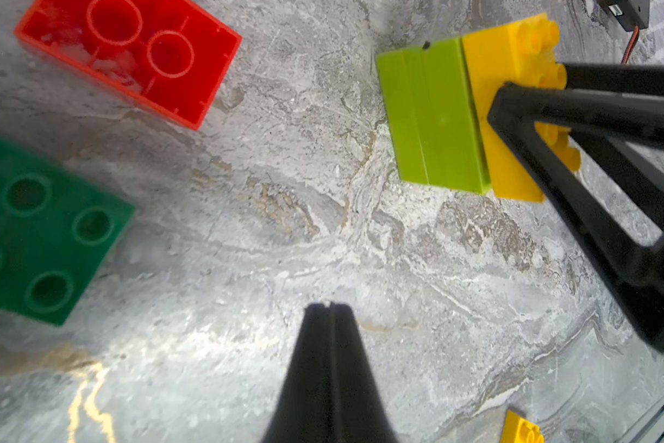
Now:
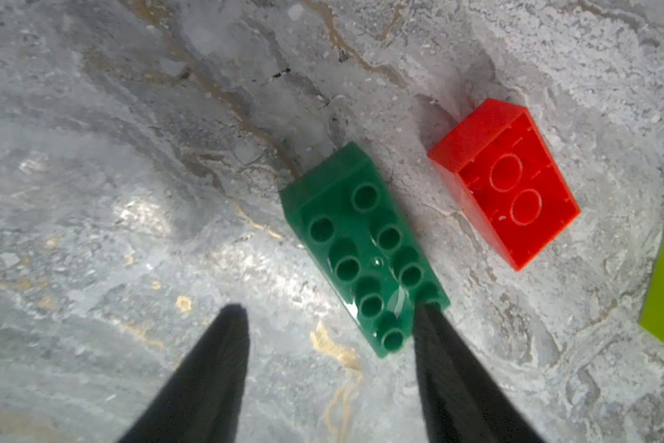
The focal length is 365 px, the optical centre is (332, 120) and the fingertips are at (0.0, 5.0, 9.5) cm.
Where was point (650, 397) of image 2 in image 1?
[447, 204]
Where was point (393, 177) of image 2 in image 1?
out of view
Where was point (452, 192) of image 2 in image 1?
[100, 87]
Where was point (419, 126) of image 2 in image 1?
[5, 19]
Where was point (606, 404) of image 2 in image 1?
[414, 231]
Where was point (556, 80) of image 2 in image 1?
out of view
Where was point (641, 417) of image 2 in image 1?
[448, 226]
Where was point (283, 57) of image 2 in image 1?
out of view
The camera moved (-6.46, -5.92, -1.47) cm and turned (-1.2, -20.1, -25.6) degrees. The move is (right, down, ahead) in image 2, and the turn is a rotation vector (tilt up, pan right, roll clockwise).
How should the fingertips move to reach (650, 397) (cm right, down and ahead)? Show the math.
Match in image 1: (447, 204)
Lens distortion: small, but non-square pixels can throw off triangulation
Estimated depth ≈ 20.0 cm
Right of the camera ≈ 17.5 cm
Down from the camera ≈ 14.3 cm
Offset = (right, down, depth) - fingertips = (17.5, 14.3, 20.0) - (0.0, 5.0, 9.5) = (17.5, 9.3, 10.5) cm
Between the fingers? no
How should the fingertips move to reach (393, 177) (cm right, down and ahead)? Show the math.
Match in image 1: out of view, so can't triangulate
Estimated depth ≈ 13.9 cm
Right of the camera ≈ 2.3 cm
Down from the camera ≈ 2.0 cm
Offset = (right, down, depth) - fingertips = (2.3, 2.0, 13.9) - (0.0, 5.0, 9.5) = (2.3, -3.0, 4.4) cm
Between the fingers? no
